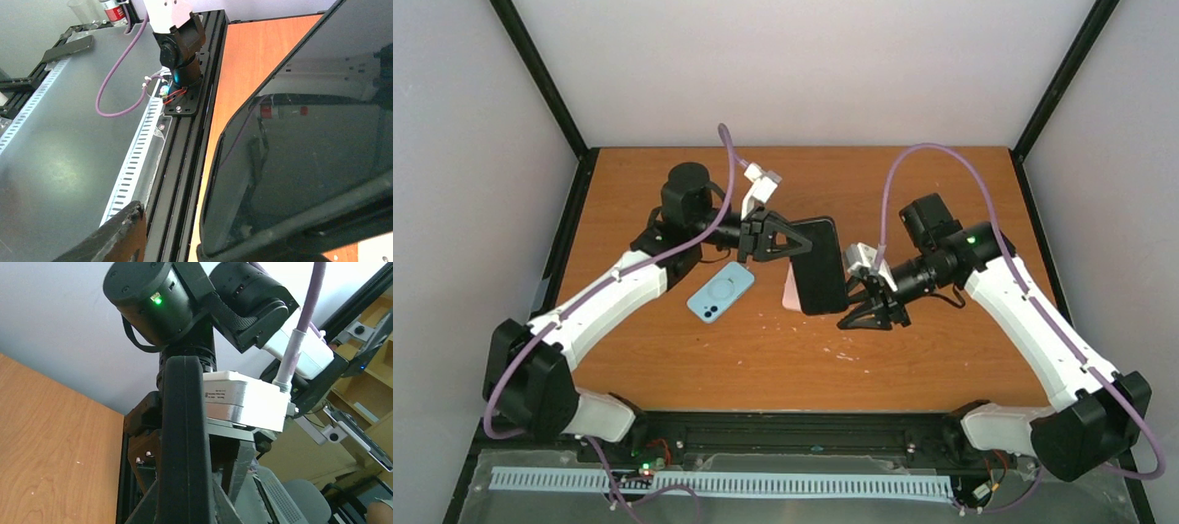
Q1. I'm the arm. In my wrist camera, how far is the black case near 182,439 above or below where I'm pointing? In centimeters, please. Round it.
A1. 3 centimetres up

